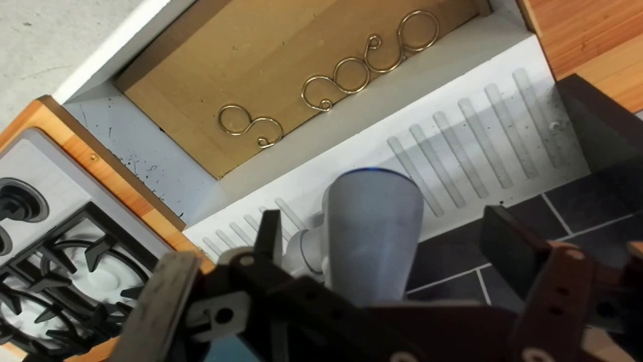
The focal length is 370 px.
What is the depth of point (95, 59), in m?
0.288
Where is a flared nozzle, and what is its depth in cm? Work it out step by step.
Position in the image: (371, 231)
Endpoints: (325, 238), (419, 235)
Apparent size = √((419 - 325)² + (238 - 235)²) = 94 px
True size ≈ 6.4 cm
Depth = focal length · true size / apparent size = 370 · 6.4 / 94 = 25.2 cm
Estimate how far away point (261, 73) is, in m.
0.361
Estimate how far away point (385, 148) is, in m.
0.280
